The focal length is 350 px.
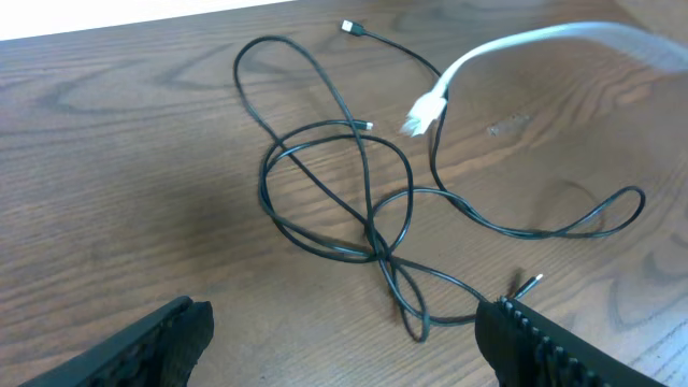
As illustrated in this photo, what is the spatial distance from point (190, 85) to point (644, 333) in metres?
0.564

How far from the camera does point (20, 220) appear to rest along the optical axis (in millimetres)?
291

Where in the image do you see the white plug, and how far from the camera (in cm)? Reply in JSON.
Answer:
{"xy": [426, 111], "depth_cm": 45.6}

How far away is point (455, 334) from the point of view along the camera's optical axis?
1.063ft

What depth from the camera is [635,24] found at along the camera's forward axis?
2.316 ft

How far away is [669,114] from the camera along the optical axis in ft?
1.884

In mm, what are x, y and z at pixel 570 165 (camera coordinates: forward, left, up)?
(465, -301, 39)

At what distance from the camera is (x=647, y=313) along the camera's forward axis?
381 millimetres

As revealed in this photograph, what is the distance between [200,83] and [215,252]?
0.673 ft

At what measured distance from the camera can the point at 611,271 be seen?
0.397m

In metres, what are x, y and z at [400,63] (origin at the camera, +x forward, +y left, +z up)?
(0.490, -0.076, 0.183)

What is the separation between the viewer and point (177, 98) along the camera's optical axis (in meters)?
0.383

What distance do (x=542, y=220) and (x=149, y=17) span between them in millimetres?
534

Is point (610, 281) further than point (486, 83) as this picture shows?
No

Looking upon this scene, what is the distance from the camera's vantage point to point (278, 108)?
1.332 feet

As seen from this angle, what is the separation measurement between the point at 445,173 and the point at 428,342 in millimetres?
191

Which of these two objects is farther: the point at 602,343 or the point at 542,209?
the point at 542,209
